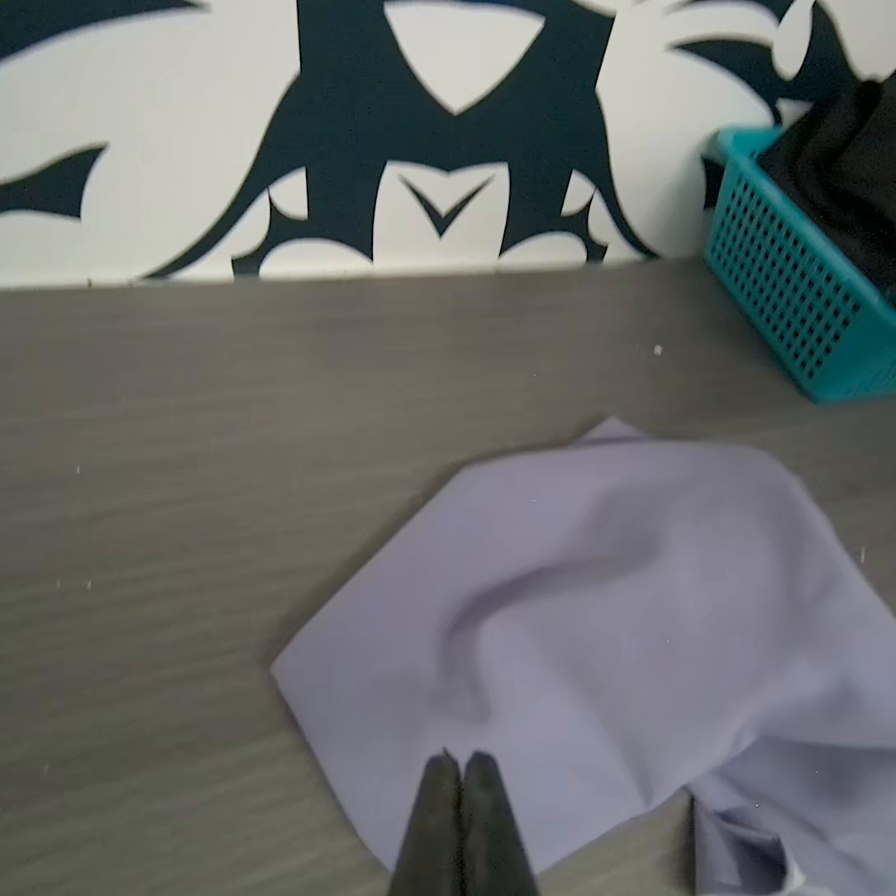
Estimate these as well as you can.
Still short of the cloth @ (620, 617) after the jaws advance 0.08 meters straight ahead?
Yes
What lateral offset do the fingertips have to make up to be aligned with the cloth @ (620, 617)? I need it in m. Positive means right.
0.096
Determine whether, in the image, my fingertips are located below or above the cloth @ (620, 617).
Below
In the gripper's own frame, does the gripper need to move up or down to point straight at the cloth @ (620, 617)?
down
